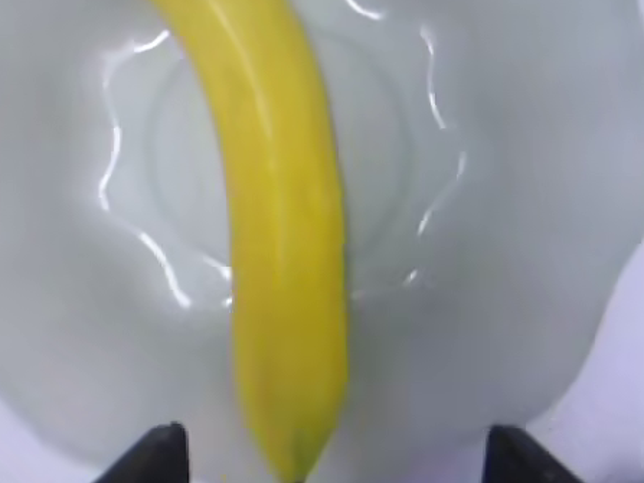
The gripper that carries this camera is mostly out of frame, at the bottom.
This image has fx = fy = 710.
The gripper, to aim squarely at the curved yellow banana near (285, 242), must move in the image up.
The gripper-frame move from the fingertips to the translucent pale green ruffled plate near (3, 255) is 9.8cm to the left, 0.4cm up and 10.2cm forward.
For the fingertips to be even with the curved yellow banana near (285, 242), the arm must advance 9.4cm.
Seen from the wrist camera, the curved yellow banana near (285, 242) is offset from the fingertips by 1.3cm to the left.
